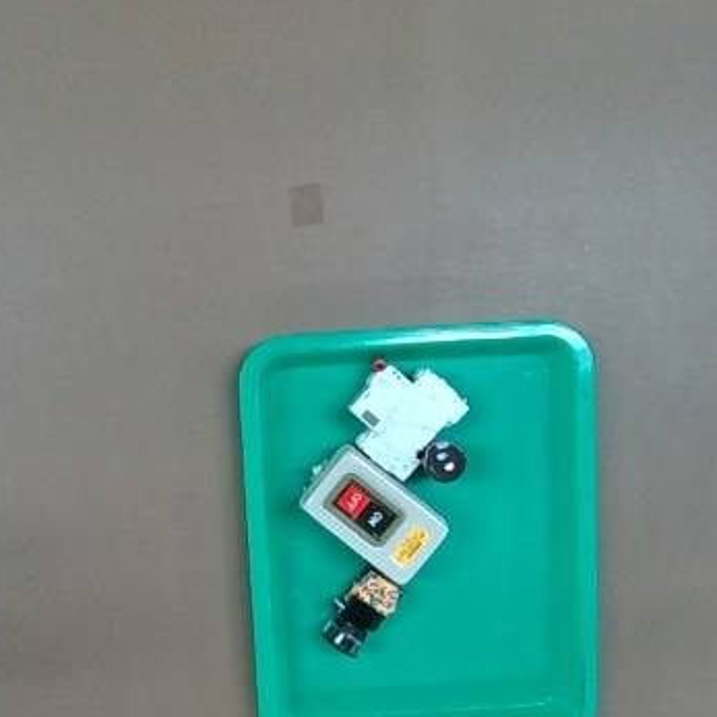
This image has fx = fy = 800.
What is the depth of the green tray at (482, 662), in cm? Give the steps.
Real size ≈ 26.4 cm
Opposite edges: (250, 551), (595, 531)
Apparent size = √((595 - 250)² + (551 - 531)²) = 346 px
Depth = focal length · real size / apparent size = 800 · 26.4 / 346 = 61.0 cm
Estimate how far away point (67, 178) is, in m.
0.607
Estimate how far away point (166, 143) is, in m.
0.603
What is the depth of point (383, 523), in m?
0.579
